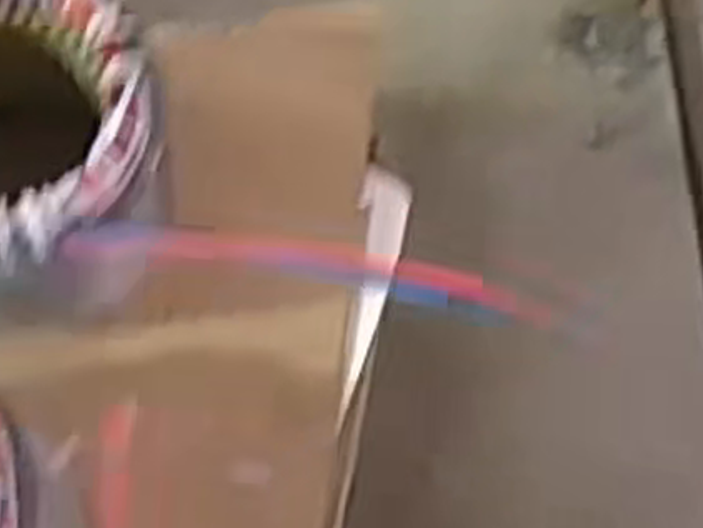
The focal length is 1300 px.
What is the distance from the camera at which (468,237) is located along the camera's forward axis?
1.626 metres

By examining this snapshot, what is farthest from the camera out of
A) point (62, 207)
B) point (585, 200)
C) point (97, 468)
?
point (585, 200)

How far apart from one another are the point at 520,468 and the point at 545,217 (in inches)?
13.72

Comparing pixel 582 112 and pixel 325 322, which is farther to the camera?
pixel 582 112

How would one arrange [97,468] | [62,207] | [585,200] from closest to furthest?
[62,207]
[97,468]
[585,200]

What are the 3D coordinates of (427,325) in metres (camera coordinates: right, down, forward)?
(0.081, 0.067, 1.415)

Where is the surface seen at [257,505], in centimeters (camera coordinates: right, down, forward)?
(-4.8, 12.1, 65.5)

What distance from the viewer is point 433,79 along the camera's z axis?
73.52 inches

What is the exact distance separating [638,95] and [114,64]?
1.145 m

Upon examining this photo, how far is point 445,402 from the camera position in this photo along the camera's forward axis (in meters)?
1.419

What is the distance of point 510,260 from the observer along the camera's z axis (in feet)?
5.316

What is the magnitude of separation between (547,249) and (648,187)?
14.3cm

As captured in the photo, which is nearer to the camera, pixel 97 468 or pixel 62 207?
pixel 62 207

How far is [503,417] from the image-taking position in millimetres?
1428

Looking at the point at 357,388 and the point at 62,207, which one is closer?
the point at 62,207

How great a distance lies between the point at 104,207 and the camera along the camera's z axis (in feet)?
1.837

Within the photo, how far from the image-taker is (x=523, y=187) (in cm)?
163.4

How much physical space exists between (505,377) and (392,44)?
625 mm

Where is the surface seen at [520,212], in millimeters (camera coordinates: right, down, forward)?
(210, -65, 1629)

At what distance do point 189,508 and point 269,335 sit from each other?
0.315 feet

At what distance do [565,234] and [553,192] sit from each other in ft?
0.176

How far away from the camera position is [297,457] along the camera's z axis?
26.27 inches

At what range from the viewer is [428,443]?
4.621 ft
